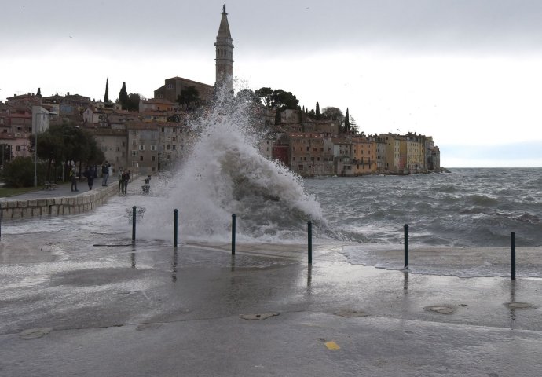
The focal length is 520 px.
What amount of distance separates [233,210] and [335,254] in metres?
7.31

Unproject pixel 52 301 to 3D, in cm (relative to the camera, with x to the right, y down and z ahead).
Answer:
(-295, 152, 700)

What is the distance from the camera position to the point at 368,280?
27.3ft

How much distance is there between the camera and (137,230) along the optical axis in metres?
15.0

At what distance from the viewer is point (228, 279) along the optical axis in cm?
848

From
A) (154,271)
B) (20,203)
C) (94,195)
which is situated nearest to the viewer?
(154,271)

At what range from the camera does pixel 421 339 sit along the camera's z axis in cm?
534

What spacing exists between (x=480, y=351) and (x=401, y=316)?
1306 mm

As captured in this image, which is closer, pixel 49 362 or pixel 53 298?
pixel 49 362

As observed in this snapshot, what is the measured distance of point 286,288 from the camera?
25.5ft

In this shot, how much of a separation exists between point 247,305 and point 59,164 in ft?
156

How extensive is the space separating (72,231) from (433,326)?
39.1ft

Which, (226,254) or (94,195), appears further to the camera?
(94,195)

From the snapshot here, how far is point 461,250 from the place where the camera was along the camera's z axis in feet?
36.4

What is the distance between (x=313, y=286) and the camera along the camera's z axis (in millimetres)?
7930

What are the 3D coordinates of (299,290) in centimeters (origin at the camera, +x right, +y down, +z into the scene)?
(42, 151, 762)

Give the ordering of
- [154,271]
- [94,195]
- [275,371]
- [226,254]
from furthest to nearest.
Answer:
[94,195] → [226,254] → [154,271] → [275,371]

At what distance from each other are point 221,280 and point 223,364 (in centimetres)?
368

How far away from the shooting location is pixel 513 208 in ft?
112

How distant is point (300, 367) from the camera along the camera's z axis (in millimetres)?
4609

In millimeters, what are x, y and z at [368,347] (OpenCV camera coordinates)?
(963, 1567, 5113)

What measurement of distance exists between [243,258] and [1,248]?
556cm
